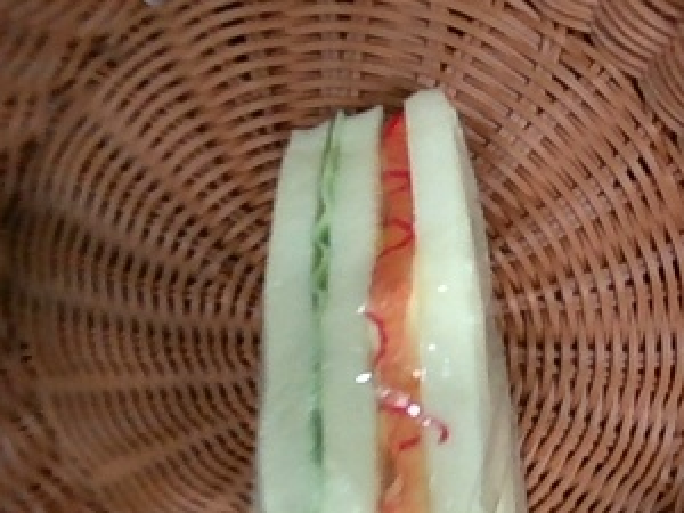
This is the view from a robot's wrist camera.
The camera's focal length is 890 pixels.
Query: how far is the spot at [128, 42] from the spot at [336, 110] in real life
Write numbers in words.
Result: six centimetres
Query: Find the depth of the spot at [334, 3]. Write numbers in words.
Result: twenty-four centimetres
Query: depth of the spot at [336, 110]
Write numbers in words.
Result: twenty-five centimetres
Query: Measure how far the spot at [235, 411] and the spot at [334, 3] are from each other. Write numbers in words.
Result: thirteen centimetres
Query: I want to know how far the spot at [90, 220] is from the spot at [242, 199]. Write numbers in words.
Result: five centimetres
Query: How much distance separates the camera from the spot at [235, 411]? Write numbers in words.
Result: twenty-eight centimetres
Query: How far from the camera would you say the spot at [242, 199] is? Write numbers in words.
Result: twenty-six centimetres
